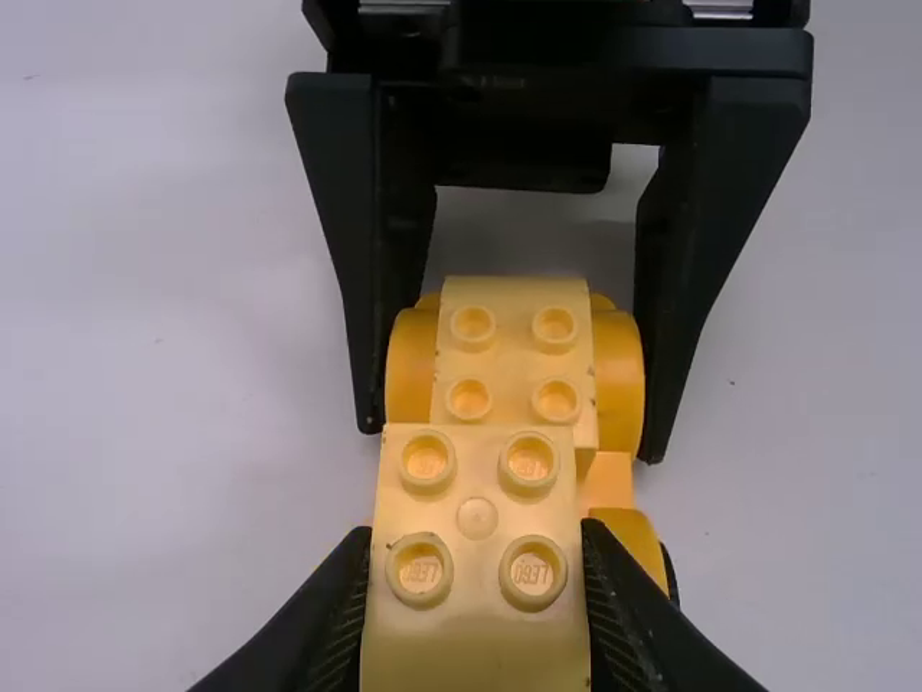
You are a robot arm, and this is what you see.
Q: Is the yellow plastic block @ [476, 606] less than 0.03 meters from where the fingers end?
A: Yes
